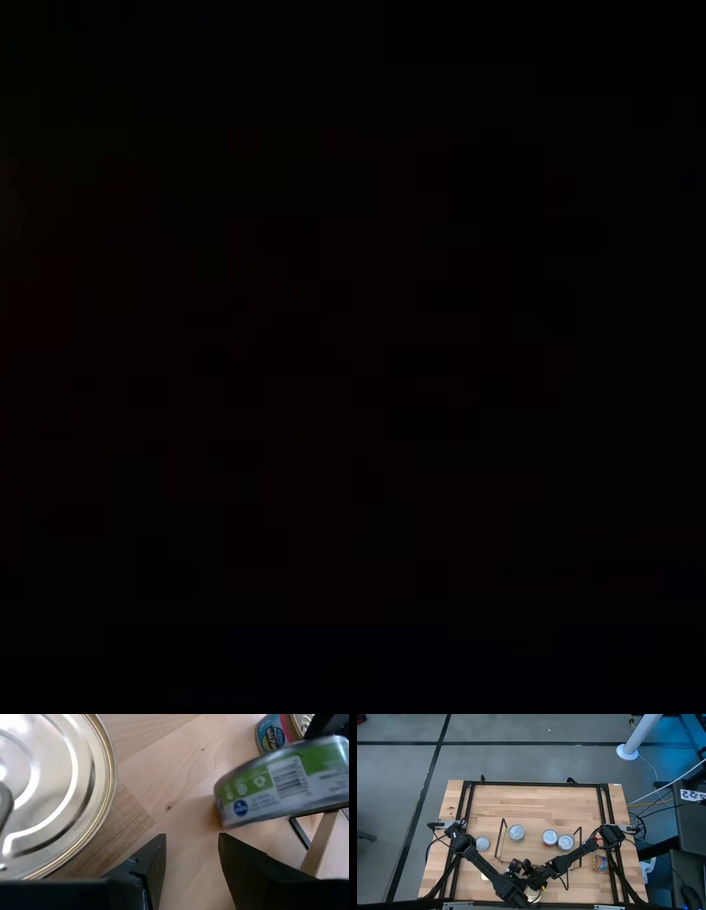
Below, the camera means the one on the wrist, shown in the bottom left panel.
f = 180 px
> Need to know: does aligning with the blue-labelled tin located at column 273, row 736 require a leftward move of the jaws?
No.
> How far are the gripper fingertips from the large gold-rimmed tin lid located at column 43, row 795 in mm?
83 mm.
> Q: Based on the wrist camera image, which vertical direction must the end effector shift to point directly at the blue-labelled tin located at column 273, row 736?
Up.
